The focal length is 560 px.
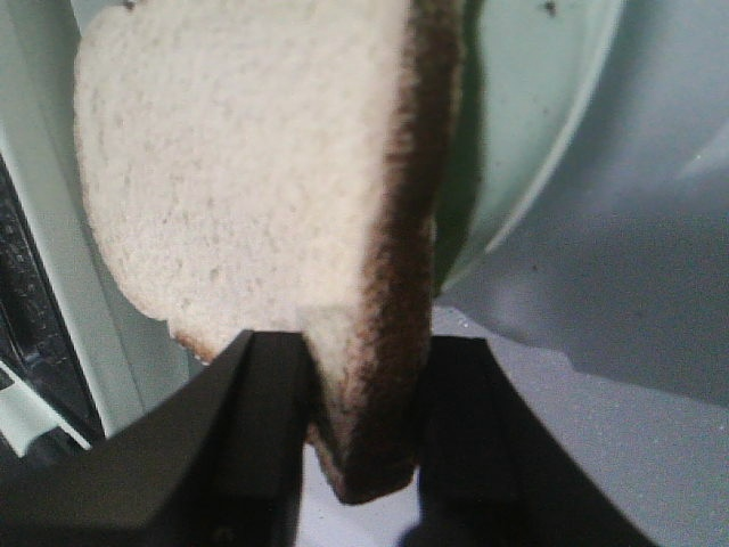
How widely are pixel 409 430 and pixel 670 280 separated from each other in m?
0.059

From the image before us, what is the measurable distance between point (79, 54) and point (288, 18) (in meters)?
0.107

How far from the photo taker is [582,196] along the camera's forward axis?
0.380ft

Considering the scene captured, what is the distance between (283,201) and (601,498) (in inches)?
3.27

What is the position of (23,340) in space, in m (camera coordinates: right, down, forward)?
(-0.174, 0.047, 0.286)

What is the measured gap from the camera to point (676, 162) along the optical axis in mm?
102

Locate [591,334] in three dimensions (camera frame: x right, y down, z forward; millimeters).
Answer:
(50, 19, 124)

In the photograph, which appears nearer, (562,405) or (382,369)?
(382,369)

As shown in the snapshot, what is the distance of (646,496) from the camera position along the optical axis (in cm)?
12.7

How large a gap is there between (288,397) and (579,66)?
0.078 meters

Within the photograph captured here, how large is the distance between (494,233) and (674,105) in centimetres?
4.7

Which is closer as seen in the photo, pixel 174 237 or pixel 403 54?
pixel 403 54

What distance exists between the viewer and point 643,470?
0.412ft

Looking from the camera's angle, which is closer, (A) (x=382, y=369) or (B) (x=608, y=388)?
(A) (x=382, y=369)

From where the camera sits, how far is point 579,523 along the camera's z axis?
0.068 meters

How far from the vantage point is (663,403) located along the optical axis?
118 mm

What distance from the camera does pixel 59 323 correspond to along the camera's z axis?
0.692 ft

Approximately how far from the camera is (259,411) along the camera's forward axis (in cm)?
9.0

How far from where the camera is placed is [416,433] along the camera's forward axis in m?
0.104

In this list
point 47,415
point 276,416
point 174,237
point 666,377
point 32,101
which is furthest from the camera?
point 47,415

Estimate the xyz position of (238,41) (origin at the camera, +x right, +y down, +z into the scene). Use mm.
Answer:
(-30, -48, 131)

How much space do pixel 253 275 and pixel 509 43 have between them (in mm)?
78

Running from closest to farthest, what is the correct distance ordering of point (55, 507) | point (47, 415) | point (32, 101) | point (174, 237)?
point (55, 507) < point (174, 237) < point (32, 101) < point (47, 415)
